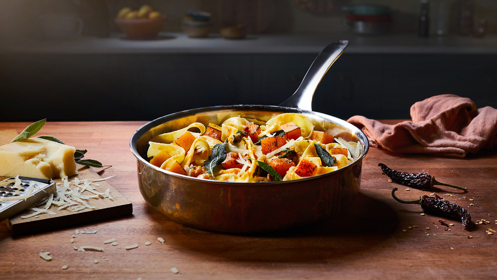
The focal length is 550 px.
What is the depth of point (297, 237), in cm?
53.8
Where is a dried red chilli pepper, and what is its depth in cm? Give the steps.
Position in the image: (414, 179)
Opposite edges: (378, 165), (466, 190)
Apparent span = sqrt((466 - 378)^2 + (190 - 165)^2) = 91 px
Real span: about 10.7 cm
Distance = focal length * real span / apparent span = 550 * 10.7 / 91 = 64.7 cm
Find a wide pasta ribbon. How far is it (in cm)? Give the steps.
Position in the image: (177, 133)
Opposite edges: (150, 140), (205, 125)
Apparent span = sqrt((205 - 150)^2 + (140 - 125)^2) = 57 px
Real span: about 6.7 cm
Distance = focal length * real span / apparent span = 550 * 6.7 / 57 = 64.6 cm
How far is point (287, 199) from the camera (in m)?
0.508
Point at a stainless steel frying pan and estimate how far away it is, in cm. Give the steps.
Position in the image: (253, 196)
Opposite edges: (143, 196), (368, 142)
Apparent span = sqrt((368 - 143)^2 + (196 - 142)^2) = 231 px
Real span: about 22.0 cm
Distance = focal length * real span / apparent span = 550 * 22.0 / 231 = 52.4 cm
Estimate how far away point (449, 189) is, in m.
0.641
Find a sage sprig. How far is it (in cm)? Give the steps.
Position in the image: (91, 163)
Opposite edges: (76, 161), (111, 166)
Apparent span = sqrt((111 - 76)^2 + (166 - 161)^2) = 35 px
Real span: about 4.4 cm
Distance = focal length * real span / apparent span = 550 * 4.4 / 35 = 69.1 cm
